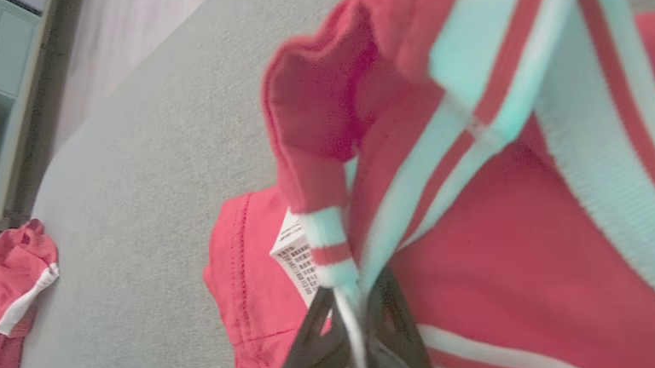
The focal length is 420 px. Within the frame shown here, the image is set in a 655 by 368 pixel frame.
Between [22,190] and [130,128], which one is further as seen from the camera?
[22,190]

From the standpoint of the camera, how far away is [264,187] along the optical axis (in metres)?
0.220

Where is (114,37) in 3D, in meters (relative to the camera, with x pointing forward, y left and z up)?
(1.829, 0.850, 0.578)

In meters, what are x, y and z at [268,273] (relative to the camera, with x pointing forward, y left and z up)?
(0.179, 0.025, -0.038)

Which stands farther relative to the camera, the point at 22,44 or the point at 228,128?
the point at 22,44

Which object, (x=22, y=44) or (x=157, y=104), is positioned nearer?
(x=157, y=104)

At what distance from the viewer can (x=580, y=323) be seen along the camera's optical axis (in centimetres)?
9.0

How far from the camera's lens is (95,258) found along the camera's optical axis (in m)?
0.362

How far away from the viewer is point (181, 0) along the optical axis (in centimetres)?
144.6

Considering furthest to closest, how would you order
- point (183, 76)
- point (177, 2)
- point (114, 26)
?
point (114, 26) > point (177, 2) > point (183, 76)

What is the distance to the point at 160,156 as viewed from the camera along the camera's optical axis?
321 mm

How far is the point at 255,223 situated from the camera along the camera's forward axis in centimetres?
19.3

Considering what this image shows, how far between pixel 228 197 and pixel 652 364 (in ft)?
0.674

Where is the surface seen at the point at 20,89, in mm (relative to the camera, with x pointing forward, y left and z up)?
(1951, 1331, 402)

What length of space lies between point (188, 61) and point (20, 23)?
2207 mm

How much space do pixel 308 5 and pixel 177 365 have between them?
0.713ft

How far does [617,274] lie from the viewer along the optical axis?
89mm

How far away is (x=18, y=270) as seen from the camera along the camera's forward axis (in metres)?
0.433

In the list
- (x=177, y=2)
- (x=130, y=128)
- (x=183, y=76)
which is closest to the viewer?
(x=183, y=76)

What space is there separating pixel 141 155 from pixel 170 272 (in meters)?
0.122

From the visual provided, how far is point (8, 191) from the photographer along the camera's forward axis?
6.011 ft

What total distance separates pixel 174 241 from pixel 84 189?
21.9 cm

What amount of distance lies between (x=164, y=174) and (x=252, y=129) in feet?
0.326
